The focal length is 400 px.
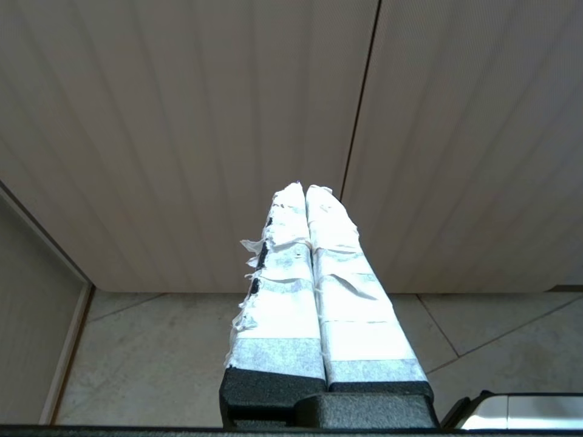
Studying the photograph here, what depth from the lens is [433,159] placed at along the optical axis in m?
0.449

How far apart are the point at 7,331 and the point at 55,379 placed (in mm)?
163

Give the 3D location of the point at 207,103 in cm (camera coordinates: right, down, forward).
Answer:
(-8.1, -11.0, 37.7)

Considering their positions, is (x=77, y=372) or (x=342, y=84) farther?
(x=77, y=372)

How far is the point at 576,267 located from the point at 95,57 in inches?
30.10

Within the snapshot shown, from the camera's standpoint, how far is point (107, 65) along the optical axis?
13.37 inches

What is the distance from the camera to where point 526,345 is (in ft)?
2.490

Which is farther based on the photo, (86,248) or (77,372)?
(77,372)

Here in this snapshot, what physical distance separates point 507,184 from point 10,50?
53.8cm

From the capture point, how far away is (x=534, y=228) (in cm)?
57.8

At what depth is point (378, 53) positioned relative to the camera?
0.337 m

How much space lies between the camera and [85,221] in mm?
540

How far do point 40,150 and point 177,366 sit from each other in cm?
46.1

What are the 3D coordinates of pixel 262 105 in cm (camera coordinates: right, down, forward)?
(-2.8, -10.8, 38.0)

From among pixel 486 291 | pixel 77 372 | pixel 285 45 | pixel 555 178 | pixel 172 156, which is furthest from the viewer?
pixel 486 291

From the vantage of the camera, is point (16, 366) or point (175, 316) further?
point (175, 316)

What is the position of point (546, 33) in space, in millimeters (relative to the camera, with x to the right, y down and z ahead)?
(205, -149, 328)

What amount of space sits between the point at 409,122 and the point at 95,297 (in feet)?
2.301

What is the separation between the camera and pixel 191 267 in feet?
2.163

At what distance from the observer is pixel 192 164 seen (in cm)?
44.6

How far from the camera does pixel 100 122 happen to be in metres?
0.392

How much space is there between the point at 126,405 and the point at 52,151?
18.60 inches

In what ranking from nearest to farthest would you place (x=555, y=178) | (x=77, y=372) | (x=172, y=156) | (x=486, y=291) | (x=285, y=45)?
(x=285, y=45) < (x=172, y=156) < (x=555, y=178) < (x=77, y=372) < (x=486, y=291)
